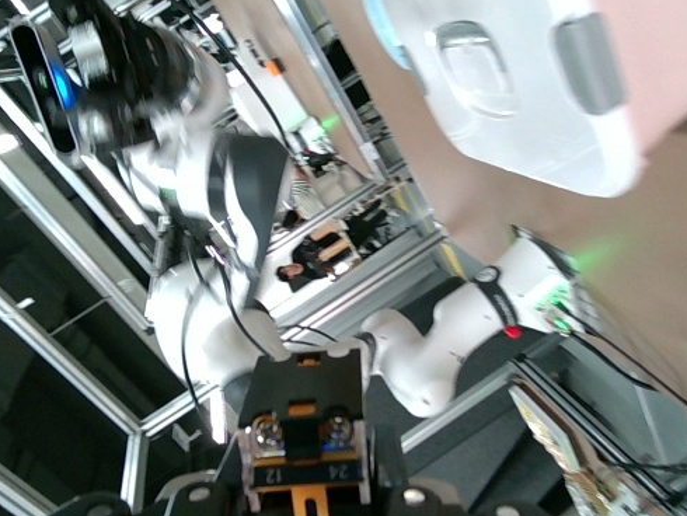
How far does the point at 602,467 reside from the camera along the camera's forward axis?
1.644m

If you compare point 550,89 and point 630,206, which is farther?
point 630,206

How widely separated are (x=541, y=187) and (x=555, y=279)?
0.209 metres

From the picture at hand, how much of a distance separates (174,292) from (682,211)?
0.556 metres

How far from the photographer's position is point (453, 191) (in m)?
1.355

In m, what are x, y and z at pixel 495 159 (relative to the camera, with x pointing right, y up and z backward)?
(0.162, 0.105, -0.573)

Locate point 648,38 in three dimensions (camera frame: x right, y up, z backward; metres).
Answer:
(0.210, 0.151, -0.364)

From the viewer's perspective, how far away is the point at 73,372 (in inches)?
64.34

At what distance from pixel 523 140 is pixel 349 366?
1.325 ft

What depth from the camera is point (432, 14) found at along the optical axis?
51.2cm

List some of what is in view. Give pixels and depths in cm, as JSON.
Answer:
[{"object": "orange switch", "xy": [311, 470], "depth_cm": 12.4}]

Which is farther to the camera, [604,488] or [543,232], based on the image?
[604,488]

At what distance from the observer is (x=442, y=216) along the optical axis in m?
1.609

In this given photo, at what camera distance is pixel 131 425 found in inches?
70.06

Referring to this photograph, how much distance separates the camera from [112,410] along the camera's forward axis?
171.1 cm

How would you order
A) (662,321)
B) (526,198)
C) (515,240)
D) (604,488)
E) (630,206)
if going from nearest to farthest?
(630,206)
(662,321)
(526,198)
(515,240)
(604,488)

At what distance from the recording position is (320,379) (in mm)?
141

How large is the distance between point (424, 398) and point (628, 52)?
73.1cm
